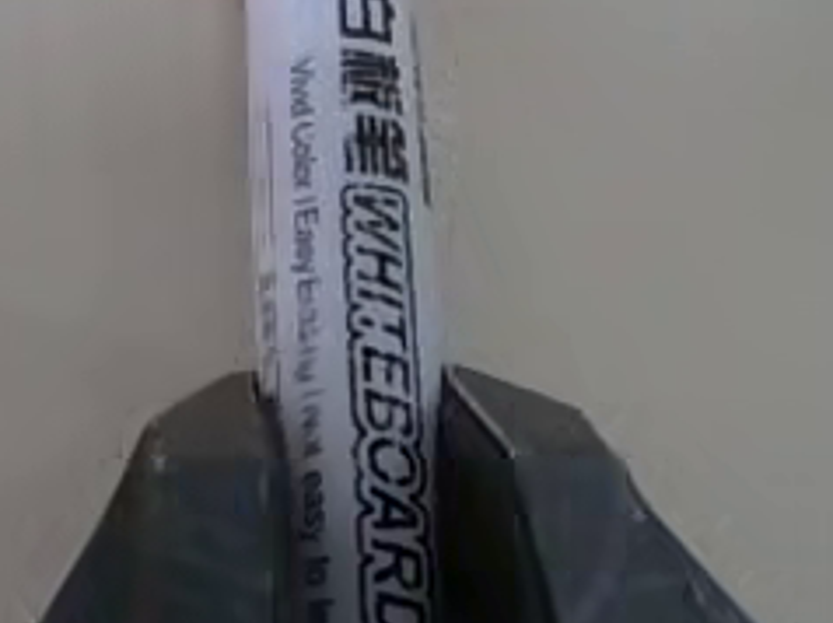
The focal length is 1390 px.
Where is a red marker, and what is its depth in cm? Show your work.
Location: (341, 152)
Edge pixels: (260, 377), (438, 367)
Size in pixels = sqrt((438 - 260)^2 + (377 - 367)^2) = 178 px
True size: about 1.2 cm
Distance = focal length * true size / size in pixels = 1390 * 1.2 / 178 = 9.4 cm
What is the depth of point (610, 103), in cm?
11.0
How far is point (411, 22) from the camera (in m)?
0.104
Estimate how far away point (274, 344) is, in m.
0.094
